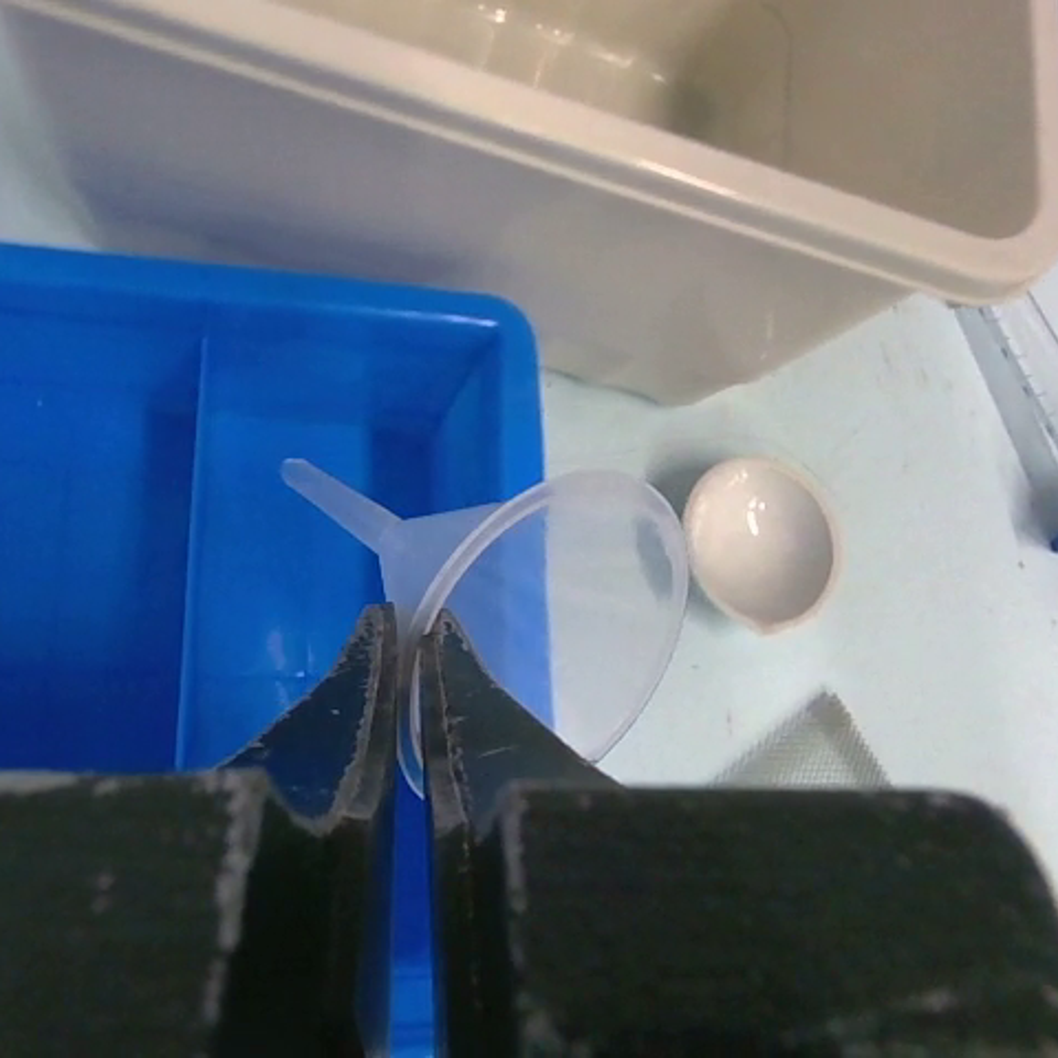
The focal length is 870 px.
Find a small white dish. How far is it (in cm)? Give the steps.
Location: (763, 534)
Opposite edges: (746, 459), (781, 629)
Size in the image = √((781 − 746)² + (629 − 459)²) = 174 px
Real size ≈ 6.5 cm
Distance = focal length × real size ÷ size in the image = 870 × 6.5 ÷ 174 = 32.5 cm
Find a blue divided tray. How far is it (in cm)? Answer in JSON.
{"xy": [7, 538], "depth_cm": 27.3}
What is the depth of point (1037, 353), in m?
0.400
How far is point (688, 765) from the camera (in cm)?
30.8
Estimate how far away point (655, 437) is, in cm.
34.0
